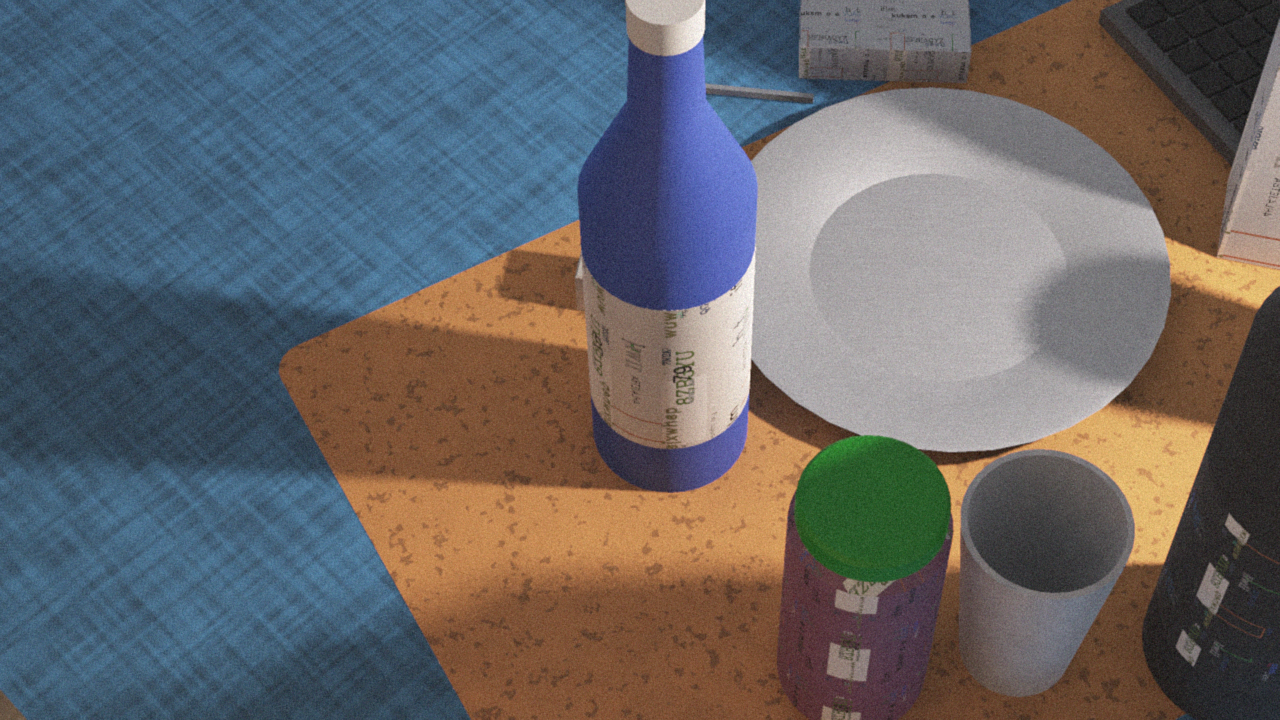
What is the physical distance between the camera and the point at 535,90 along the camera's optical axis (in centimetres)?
120.1

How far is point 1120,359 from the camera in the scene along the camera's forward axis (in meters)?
1.075

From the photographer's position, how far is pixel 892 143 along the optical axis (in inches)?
45.73

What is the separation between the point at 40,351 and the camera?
1108 mm

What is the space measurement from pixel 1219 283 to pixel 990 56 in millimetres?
187

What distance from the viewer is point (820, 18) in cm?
119.1

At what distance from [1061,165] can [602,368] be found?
0.303m

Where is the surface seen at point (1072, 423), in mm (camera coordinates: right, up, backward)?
(208, -31, -1053)

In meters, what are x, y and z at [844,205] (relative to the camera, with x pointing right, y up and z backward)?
(0.107, 0.081, -1.146)

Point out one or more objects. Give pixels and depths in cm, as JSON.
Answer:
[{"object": "cup", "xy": [1041, 548], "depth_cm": 98.0}, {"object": "bottle", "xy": [668, 265], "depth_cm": 90.4}]

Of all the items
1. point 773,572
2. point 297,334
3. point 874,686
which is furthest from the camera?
point 297,334

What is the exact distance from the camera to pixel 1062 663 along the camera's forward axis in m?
0.967

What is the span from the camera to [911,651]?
0.924 meters

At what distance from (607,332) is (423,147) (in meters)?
0.260

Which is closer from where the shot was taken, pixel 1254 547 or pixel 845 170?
pixel 1254 547

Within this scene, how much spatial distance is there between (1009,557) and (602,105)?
36.0cm

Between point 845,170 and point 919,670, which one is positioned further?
point 845,170

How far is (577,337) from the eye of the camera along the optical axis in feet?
3.630
